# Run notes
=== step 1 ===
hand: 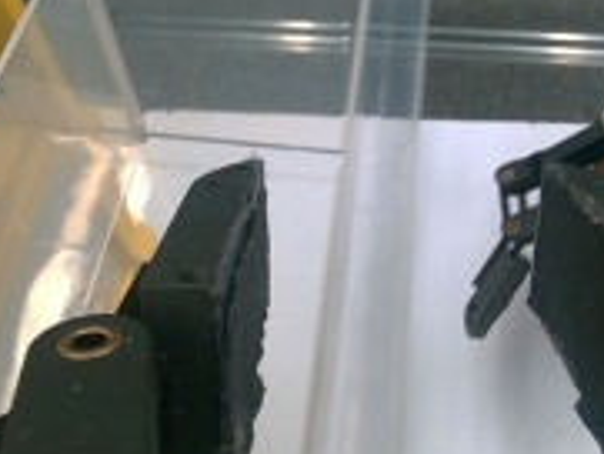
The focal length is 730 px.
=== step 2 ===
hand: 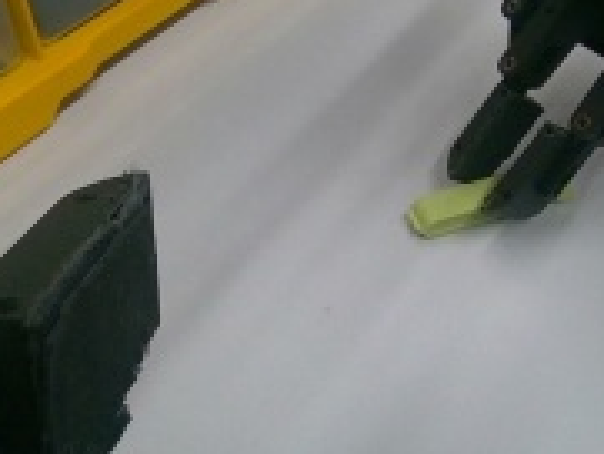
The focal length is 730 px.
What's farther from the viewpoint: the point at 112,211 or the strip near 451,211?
The strip near 451,211 is farther.
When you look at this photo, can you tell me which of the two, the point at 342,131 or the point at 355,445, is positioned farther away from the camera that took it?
That's the point at 342,131.
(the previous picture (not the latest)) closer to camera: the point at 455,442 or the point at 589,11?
Pretty sure it's the point at 455,442.
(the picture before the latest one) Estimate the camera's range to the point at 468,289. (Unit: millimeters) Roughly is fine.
Roughly 419mm.
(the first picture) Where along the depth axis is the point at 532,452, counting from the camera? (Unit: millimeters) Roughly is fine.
Roughly 372mm.
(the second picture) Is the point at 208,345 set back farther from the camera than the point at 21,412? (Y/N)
Y
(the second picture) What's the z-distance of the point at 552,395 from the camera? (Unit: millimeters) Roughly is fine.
232mm, roughly.
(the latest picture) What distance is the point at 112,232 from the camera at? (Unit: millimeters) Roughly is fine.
84mm or so.
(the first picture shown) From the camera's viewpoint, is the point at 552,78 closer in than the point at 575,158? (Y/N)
N
